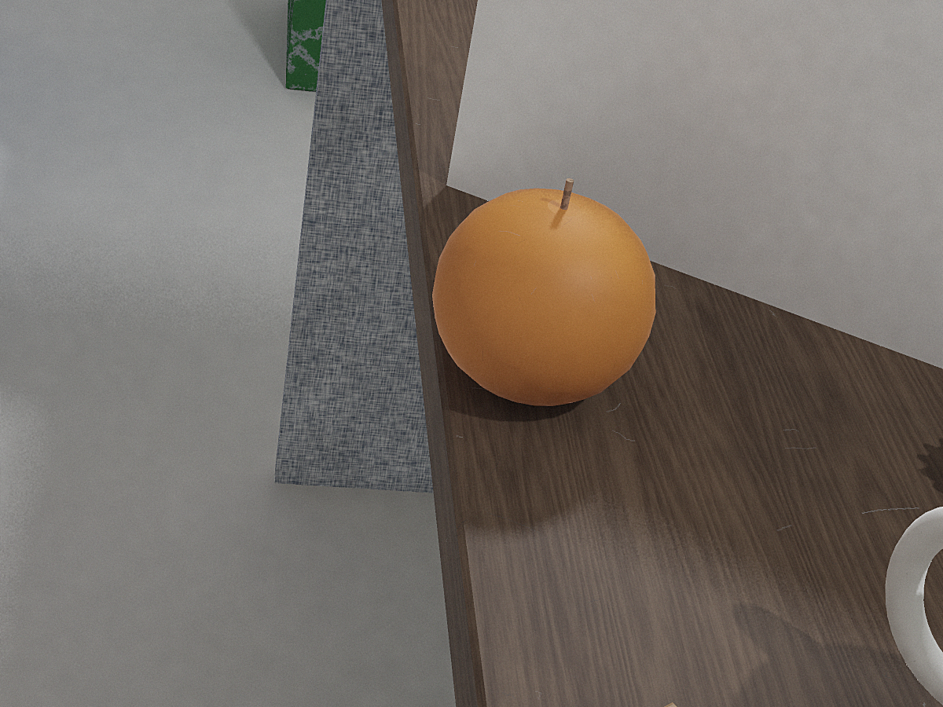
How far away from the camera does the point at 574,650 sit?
0.415 metres

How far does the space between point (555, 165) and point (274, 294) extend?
4.146 feet

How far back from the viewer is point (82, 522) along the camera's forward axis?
4.762ft

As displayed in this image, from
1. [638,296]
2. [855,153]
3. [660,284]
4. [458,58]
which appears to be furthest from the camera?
[458,58]

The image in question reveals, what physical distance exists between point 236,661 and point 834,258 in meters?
0.905

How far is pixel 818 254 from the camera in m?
0.566

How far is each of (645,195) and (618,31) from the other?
6.6 centimetres

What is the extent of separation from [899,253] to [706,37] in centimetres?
10.7

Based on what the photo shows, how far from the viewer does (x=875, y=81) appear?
0.525m

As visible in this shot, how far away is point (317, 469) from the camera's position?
1.538 meters

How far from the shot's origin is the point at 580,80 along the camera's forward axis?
574mm

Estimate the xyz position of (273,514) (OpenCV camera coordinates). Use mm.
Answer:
(-200, 163, 1505)

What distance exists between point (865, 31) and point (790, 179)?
0.208 feet

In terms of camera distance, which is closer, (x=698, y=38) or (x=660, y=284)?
(x=698, y=38)

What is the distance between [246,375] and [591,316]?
125.6 cm

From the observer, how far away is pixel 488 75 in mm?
590

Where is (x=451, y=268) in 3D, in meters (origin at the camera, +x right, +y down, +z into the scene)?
(-0.006, -0.027, 0.479)

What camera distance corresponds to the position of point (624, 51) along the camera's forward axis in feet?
1.839

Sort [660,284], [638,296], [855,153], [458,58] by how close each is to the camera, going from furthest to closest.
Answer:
[458,58], [660,284], [855,153], [638,296]

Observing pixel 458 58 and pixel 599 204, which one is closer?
pixel 599 204

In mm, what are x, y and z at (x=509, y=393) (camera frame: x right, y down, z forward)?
(12, 13, 485)

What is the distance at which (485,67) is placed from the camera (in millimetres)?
589

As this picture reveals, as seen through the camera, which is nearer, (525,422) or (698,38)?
(525,422)
